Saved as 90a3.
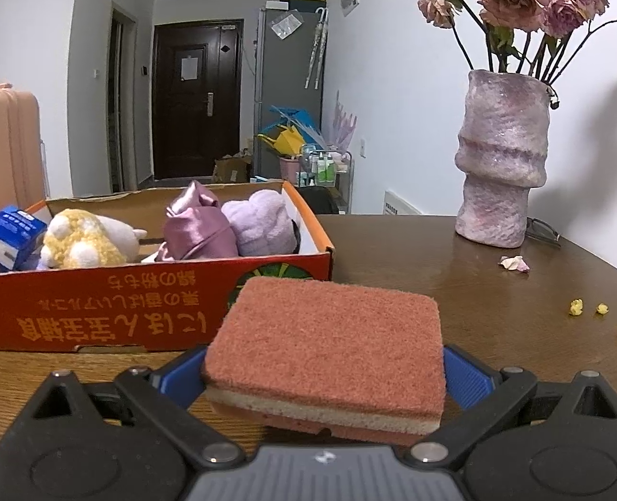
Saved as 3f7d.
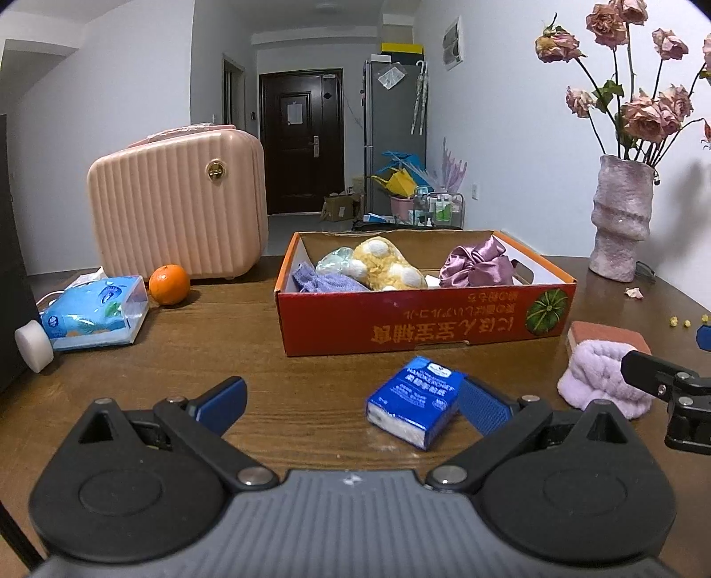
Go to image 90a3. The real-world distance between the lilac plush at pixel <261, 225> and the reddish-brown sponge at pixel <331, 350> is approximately 18.8 cm.
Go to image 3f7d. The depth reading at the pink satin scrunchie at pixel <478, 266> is 35.5 cm.
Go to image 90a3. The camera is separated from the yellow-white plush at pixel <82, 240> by 25.7 cm.
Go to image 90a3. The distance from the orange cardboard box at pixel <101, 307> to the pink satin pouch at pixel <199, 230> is 8.9 cm.
